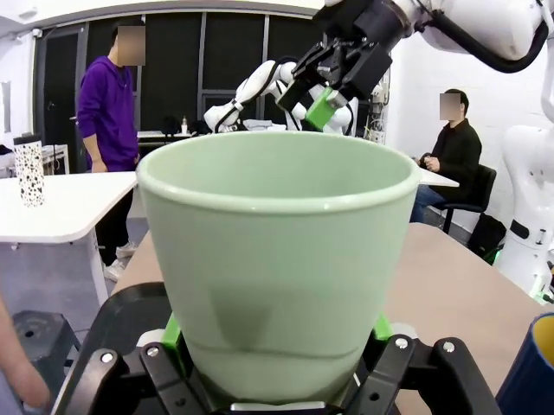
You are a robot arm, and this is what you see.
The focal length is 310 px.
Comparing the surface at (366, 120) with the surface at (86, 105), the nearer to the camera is the surface at (86, 105).
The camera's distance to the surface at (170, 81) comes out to 3.9 m.
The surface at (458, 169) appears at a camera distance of 2.0 m.
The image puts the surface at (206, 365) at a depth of 0.1 m.
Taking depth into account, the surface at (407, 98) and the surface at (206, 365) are 4.5 m apart.
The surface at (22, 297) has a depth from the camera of 1.5 m.
